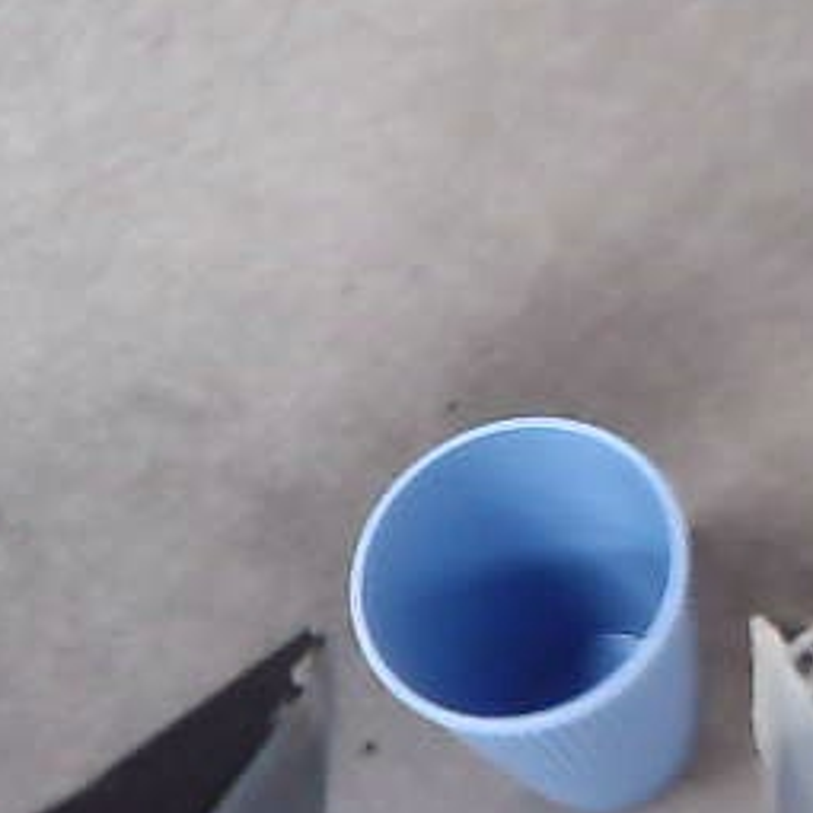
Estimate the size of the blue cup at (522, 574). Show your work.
Actual size ≈ 9.2 cm
Edges: (522, 419), (522, 782)
Size in the image = 782 - 419 = 363 px
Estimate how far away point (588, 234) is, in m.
0.531
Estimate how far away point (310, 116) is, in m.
0.594
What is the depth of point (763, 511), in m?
0.457
